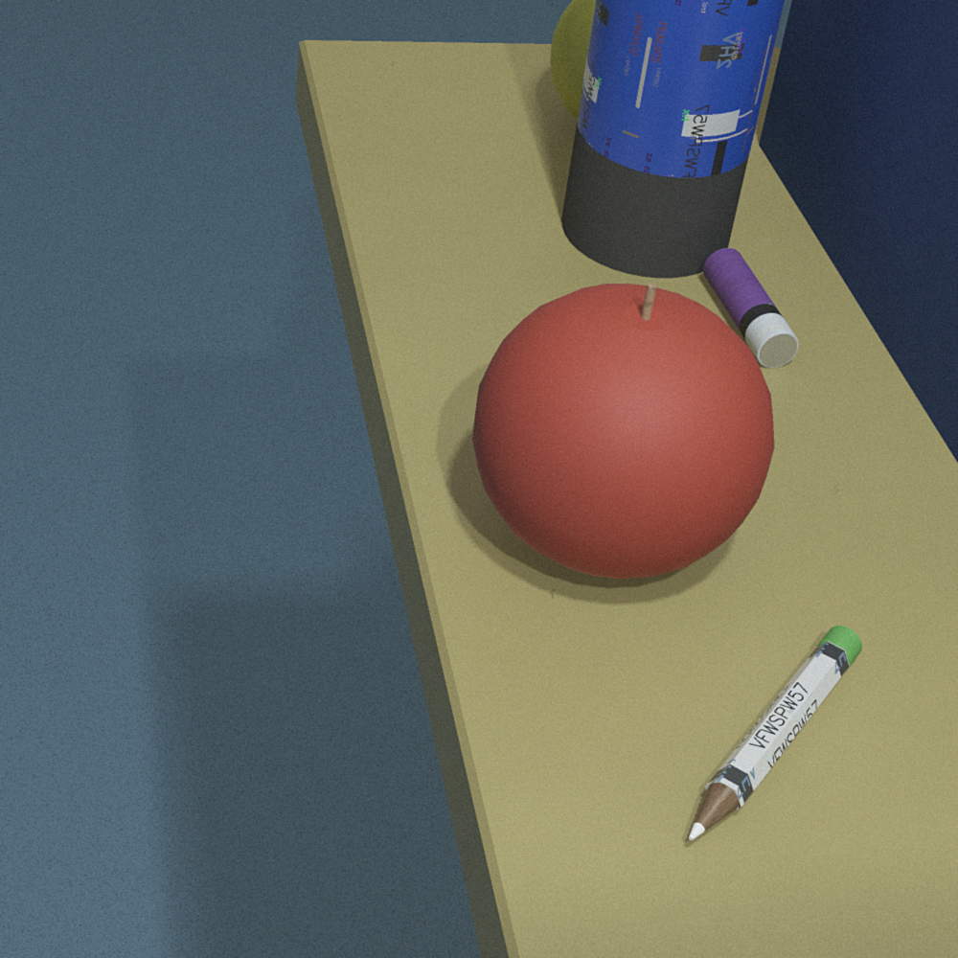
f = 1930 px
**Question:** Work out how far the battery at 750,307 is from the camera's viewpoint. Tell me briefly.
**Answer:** It's 0.63m away.

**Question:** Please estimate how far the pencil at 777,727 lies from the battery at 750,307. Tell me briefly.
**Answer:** Somewhere around 0.18m.

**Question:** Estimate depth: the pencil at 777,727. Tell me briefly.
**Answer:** 0.49m or so.

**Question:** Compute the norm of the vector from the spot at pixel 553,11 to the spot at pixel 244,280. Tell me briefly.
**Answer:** ~0.84m

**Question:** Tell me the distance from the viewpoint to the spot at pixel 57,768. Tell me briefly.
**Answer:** Approximately 1.58m.

